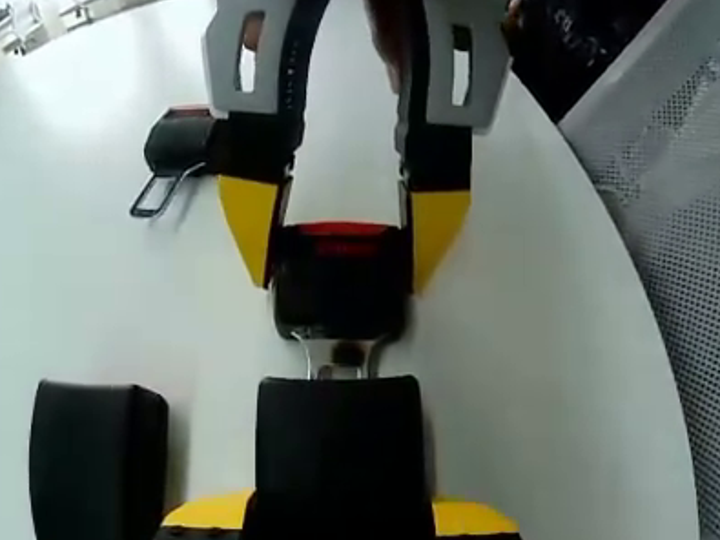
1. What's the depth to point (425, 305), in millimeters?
roughly 157 mm
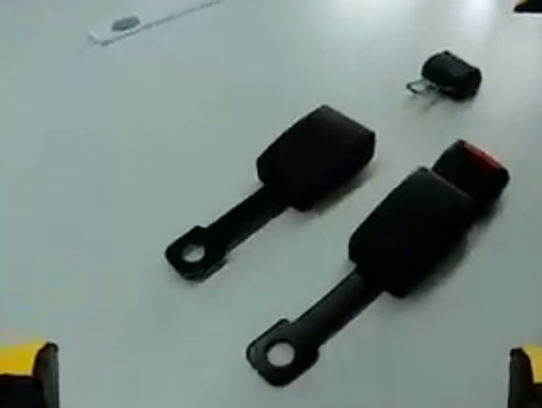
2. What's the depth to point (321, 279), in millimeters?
roughly 221 mm
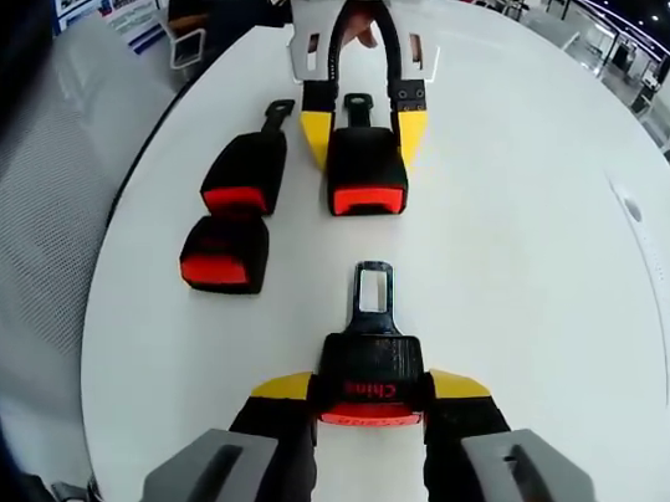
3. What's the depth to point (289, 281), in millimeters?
roughly 162 mm
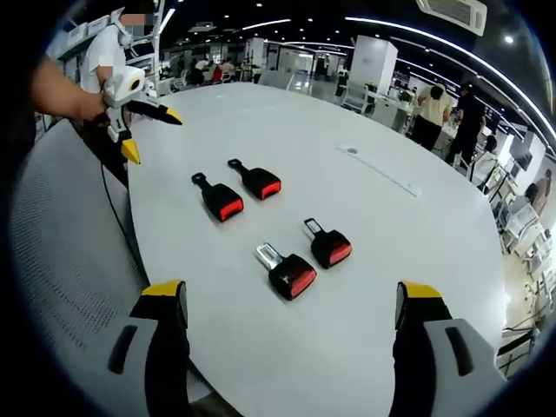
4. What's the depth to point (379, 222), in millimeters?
roughly 356 mm
